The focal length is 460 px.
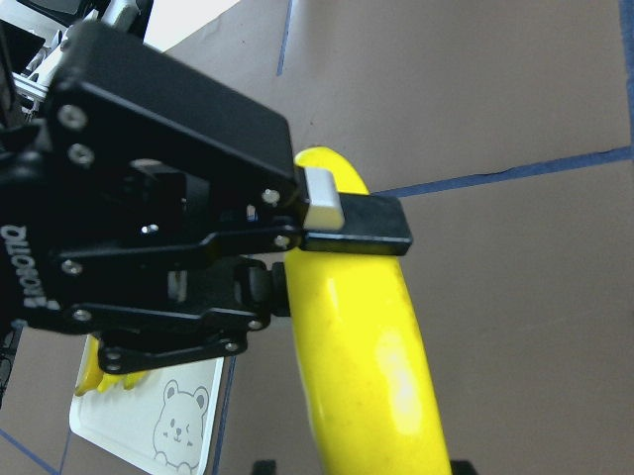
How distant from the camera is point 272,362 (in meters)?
0.48

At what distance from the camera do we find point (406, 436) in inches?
4.96

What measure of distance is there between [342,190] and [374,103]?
349mm

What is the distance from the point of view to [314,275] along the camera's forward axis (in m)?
0.15

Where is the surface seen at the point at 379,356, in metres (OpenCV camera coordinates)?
(0.018, 0.035, 0.132)

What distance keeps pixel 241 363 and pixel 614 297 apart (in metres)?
0.37

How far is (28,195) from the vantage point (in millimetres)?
119

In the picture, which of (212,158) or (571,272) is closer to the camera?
(212,158)

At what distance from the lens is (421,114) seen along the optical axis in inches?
17.31

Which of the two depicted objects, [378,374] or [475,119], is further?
[475,119]

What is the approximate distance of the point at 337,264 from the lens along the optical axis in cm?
14.6

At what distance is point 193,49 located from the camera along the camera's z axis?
0.83m

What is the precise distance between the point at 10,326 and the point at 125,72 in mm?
98

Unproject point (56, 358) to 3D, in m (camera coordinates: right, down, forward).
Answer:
(-0.495, 0.233, 0.866)

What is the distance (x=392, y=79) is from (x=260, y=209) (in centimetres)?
39.0

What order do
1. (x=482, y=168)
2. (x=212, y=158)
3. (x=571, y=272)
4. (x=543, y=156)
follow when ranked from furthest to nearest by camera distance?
1. (x=482, y=168)
2. (x=543, y=156)
3. (x=571, y=272)
4. (x=212, y=158)

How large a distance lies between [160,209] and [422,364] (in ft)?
0.30

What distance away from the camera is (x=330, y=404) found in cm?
13.3

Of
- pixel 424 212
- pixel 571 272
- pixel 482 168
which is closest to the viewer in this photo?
pixel 571 272

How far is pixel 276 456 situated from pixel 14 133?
0.41 m

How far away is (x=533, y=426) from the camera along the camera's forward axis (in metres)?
0.30

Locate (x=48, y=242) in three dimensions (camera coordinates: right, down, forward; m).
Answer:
(-0.077, 0.002, 0.130)
